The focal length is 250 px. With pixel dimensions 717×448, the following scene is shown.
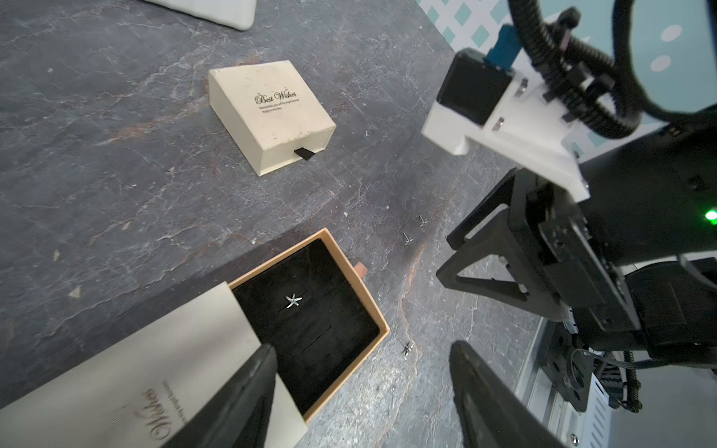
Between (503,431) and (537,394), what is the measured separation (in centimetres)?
28.4

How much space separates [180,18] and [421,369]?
39.1cm

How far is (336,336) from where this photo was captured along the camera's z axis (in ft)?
0.58

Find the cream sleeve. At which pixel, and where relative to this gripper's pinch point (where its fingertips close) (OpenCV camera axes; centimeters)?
(136,349), offset (-10.7, 0.8, 2.3)

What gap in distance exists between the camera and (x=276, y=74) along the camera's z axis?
0.23 metres

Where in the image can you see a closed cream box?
(271, 112)

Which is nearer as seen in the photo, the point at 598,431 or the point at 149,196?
the point at 149,196

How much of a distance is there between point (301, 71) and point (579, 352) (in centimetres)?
46.3

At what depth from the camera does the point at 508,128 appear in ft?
0.43

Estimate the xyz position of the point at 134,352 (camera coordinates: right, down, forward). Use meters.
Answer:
(-0.107, 0.060, 0.118)

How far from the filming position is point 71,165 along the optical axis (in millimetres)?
165

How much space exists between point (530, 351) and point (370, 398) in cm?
21.1

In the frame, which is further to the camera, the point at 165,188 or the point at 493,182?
the point at 493,182

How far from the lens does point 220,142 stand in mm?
218

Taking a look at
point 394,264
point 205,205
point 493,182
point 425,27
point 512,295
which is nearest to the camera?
point 512,295

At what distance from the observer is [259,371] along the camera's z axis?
89 millimetres

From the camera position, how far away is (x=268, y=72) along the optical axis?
227 millimetres

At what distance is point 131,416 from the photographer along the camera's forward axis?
0.11 meters

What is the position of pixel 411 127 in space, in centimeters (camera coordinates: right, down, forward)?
(7.1, -12.1, 35.9)
